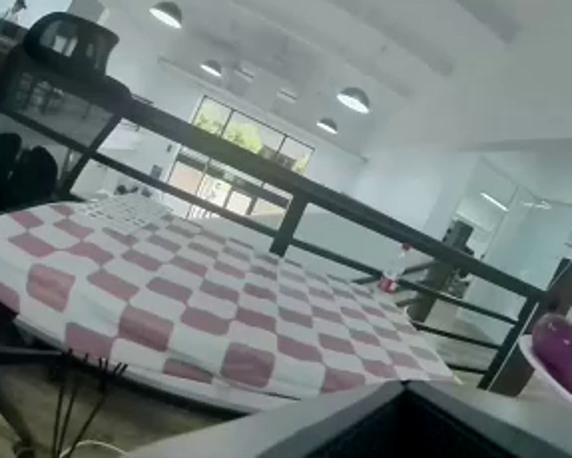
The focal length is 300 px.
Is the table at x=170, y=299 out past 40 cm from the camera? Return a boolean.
true
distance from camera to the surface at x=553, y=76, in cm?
197.4 cm
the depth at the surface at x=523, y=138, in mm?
2183 mm
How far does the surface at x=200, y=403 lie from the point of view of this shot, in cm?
126.2 cm
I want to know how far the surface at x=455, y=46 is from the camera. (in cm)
351.2 cm
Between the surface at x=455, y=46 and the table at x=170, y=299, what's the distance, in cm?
477.6 cm
